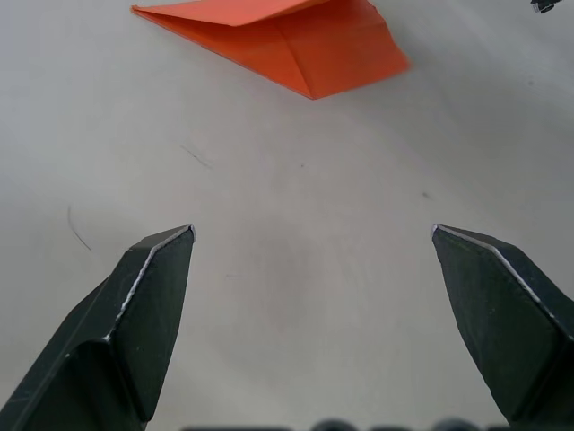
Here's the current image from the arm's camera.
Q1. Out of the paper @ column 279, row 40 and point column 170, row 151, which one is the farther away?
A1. the paper @ column 279, row 40

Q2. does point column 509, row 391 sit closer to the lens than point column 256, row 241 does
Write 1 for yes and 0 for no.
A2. 1

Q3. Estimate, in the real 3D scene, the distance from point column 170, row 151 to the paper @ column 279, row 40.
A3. 9.0cm

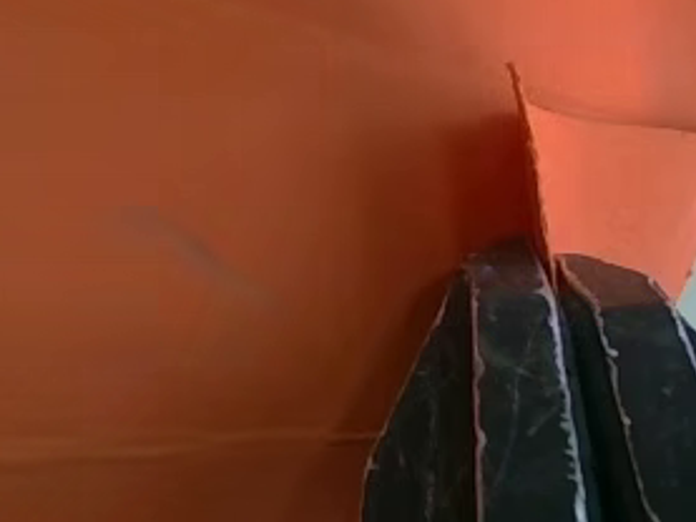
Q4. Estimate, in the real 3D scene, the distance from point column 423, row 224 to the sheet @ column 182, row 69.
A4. 2.9cm

